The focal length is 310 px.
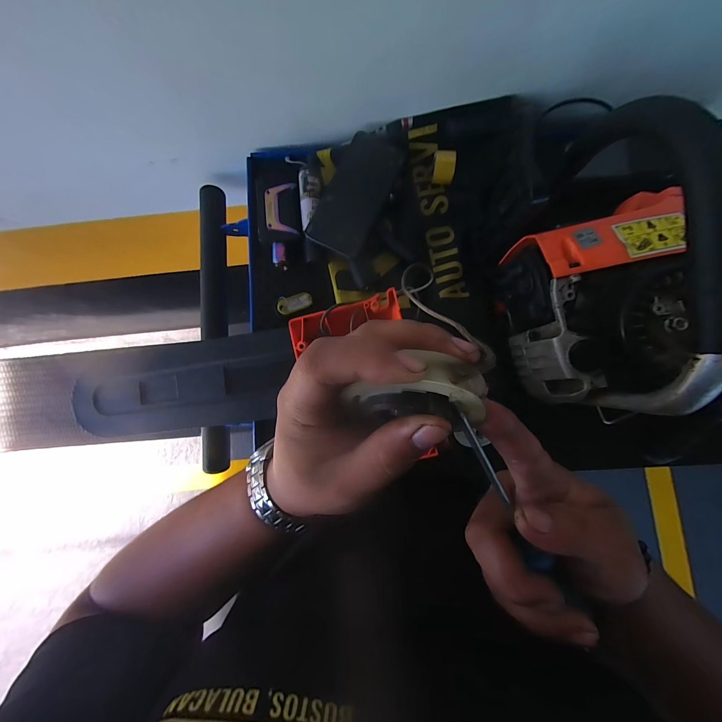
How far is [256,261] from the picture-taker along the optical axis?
1.371 ft

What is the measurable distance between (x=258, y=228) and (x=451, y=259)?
0.263 metres

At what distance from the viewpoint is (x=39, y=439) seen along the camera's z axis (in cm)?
103.2

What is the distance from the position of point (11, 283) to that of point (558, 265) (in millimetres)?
1274

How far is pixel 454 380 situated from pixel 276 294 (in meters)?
0.342

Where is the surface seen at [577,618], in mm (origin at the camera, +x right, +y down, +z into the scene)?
(109, 130, 156)

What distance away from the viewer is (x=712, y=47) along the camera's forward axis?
0.372 meters

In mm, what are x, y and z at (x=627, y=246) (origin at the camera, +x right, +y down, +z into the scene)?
(237, -102, 275)

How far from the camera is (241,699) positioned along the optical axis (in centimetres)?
14.9

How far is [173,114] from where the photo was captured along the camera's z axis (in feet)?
2.391

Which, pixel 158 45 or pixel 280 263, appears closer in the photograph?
pixel 280 263

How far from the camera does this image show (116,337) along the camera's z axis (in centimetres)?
144.8

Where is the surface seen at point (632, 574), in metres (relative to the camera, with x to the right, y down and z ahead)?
(0.142, 0.112, 0.162)

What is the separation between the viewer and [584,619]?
0.157m

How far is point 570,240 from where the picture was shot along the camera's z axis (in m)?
0.289

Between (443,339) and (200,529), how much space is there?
30.5cm

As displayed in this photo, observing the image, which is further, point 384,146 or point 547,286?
point 384,146

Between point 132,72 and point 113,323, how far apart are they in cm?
109.5

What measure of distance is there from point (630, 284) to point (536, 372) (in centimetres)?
10.7

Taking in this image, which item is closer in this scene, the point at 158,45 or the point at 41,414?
the point at 158,45

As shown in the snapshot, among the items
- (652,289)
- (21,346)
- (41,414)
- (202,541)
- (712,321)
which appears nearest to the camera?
(712,321)

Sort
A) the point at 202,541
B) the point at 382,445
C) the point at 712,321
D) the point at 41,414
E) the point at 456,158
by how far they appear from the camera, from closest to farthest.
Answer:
1. the point at 382,445
2. the point at 712,321
3. the point at 202,541
4. the point at 456,158
5. the point at 41,414

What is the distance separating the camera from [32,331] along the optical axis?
1389mm
